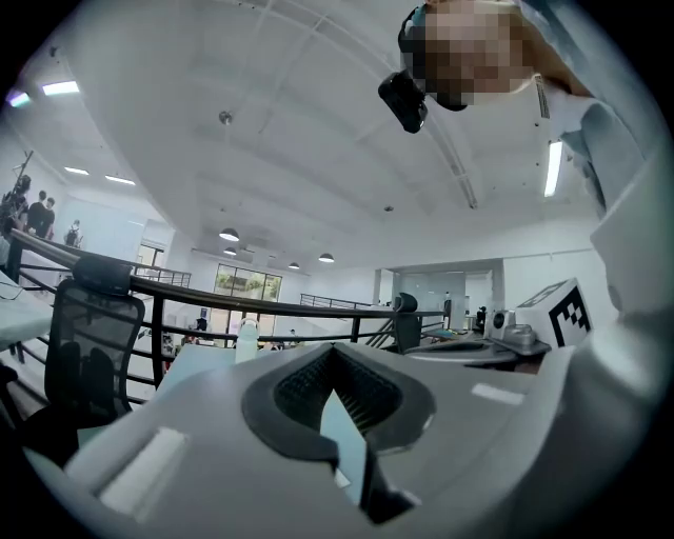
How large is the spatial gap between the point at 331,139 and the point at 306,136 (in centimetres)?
41.2

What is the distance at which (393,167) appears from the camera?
2673mm

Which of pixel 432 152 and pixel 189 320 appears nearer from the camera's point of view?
pixel 432 152

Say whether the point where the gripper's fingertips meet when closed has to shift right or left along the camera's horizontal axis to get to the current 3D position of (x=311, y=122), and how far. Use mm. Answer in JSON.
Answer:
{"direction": "left", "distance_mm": 352}

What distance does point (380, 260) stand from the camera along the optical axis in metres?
4.77

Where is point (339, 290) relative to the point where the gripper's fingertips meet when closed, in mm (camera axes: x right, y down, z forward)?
(215, 821, 5690)

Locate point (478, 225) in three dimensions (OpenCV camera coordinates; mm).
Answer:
(3272, -917, 2804)

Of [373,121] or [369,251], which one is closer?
[373,121]

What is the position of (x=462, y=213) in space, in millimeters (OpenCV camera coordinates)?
(3107, -1282, 3110)

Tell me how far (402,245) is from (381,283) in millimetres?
1479

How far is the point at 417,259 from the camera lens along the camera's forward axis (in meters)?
3.90

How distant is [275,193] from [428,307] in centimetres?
560.5

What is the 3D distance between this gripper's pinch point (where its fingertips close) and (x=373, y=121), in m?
2.83

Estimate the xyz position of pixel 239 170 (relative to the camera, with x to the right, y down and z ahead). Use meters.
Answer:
(-2.134, -2.196, 2.991)

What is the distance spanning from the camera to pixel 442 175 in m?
2.50

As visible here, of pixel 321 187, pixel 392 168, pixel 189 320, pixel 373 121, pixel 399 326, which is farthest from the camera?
pixel 189 320

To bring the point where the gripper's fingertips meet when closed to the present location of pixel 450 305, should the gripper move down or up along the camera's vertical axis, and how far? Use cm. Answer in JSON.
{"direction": "down", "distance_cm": 80.1}

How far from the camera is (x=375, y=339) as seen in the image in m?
3.35

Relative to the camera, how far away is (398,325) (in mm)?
1137

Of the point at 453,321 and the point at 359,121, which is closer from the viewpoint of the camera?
the point at 359,121

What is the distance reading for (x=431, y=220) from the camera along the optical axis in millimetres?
3730

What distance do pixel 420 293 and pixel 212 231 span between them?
7836 millimetres

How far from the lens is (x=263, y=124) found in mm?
1958

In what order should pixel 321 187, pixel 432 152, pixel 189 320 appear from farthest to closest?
1. pixel 189 320
2. pixel 321 187
3. pixel 432 152

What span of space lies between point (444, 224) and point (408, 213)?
3.457 feet

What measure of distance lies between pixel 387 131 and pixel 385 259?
3.38 meters

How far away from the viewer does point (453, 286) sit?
412.5 cm
